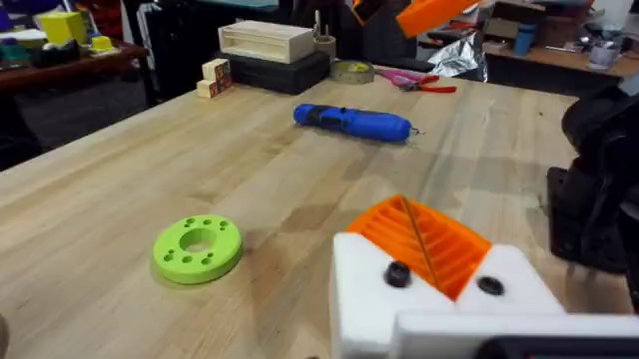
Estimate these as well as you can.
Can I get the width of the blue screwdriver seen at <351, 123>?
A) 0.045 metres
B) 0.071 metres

A

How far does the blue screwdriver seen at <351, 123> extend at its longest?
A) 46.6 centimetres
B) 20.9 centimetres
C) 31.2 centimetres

B

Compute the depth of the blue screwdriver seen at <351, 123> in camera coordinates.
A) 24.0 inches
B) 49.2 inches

A

